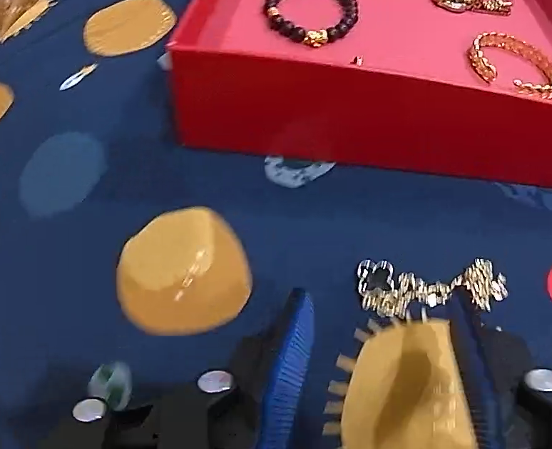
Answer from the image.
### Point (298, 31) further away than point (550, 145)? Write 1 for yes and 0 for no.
1

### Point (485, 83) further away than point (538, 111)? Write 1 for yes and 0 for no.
1

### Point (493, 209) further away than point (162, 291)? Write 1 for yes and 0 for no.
1

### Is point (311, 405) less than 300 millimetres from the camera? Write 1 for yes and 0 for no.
1

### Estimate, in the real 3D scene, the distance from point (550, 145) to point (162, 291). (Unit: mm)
155

